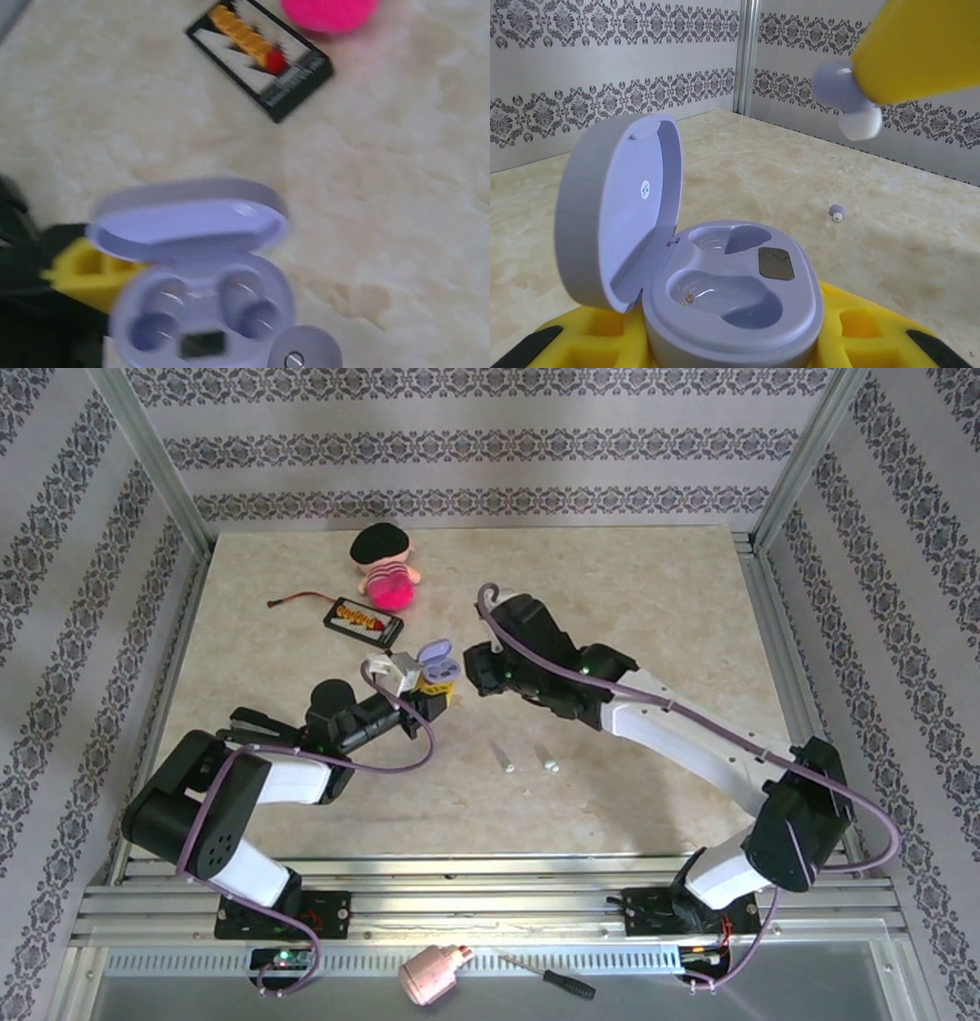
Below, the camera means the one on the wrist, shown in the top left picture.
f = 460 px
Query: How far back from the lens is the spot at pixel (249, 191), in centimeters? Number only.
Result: 13.1
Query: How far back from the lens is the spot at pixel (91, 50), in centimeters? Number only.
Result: 52.7
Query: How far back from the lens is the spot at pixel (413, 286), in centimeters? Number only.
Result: 29.2
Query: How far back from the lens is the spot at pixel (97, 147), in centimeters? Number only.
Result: 46.0
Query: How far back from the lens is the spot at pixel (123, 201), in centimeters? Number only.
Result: 13.3
